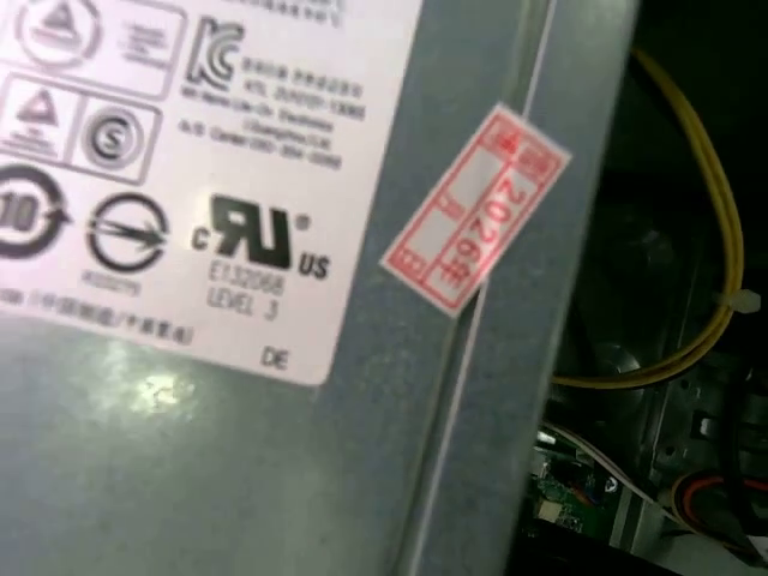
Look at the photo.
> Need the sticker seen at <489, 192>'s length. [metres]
About 0.015m
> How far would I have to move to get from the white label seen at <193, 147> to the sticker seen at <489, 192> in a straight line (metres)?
About 0.022m
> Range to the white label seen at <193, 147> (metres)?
About 0.035m
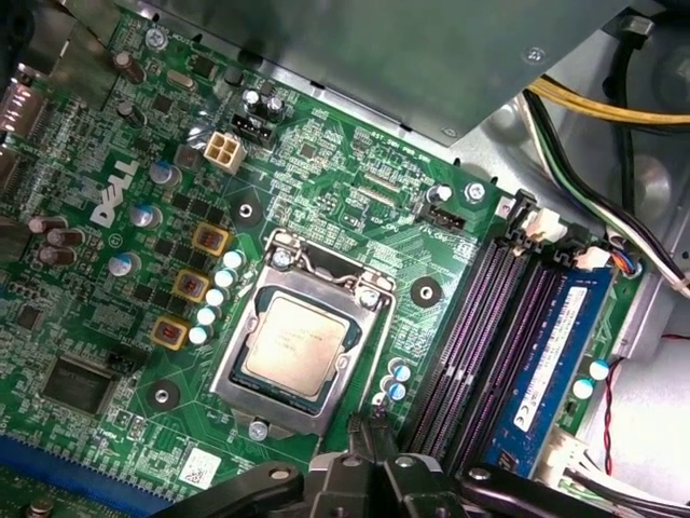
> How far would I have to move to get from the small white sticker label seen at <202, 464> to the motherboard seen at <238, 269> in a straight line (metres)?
About 0.075m
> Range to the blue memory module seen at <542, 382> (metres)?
About 0.146m
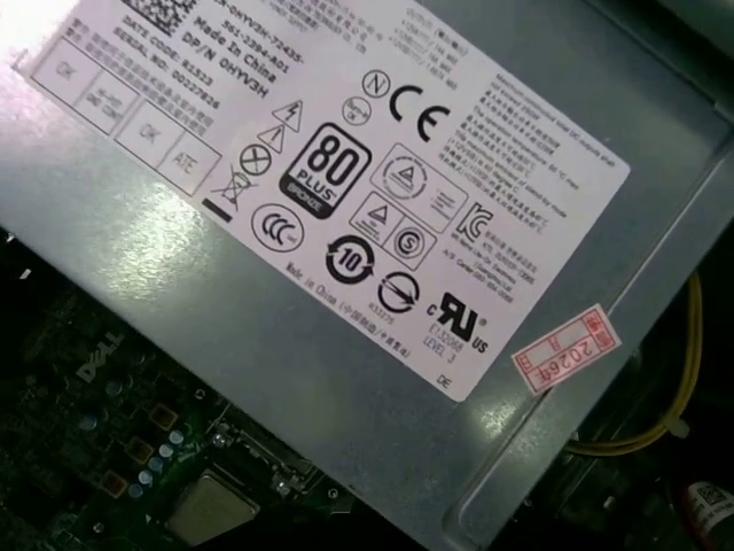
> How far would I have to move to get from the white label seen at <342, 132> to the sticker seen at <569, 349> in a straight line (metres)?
About 0.045m
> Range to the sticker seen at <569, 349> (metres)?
About 0.066m
